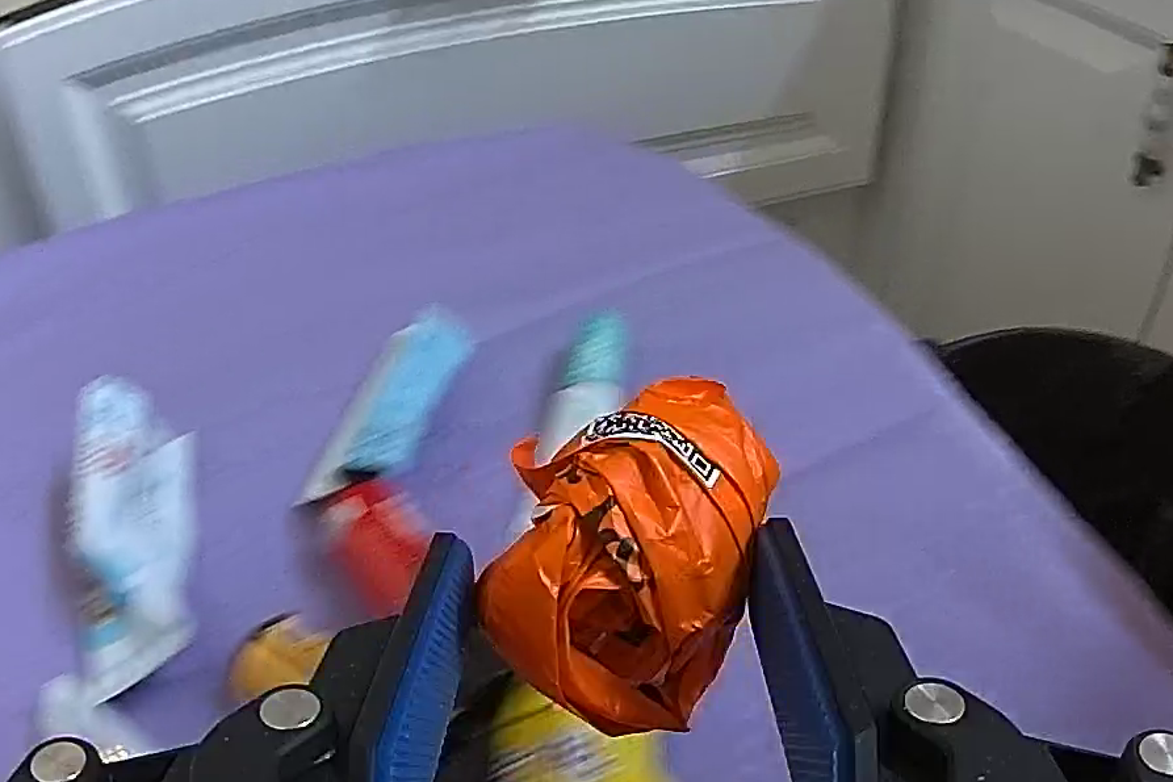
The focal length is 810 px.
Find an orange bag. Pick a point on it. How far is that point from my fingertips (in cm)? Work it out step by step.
Where the fingertips would meet: pixel (606, 564), depth ≈ 13.1 cm
Orange bag: pixel (615, 606), depth ≈ 10.5 cm
Ahead = object depth − fingertip depth = 10.5 − 13.1 = -2.6 cm
Right of the fingertips ≈ 0.1 cm
Down from the fingertips ≈ -0.1 cm
Total distance = √(ahead² + right² + down²) = √((-2.6)² + 0.1² + (-0.1)²) = 2.6 cm
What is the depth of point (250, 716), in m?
0.074
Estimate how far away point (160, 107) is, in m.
0.508
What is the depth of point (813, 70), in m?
0.720
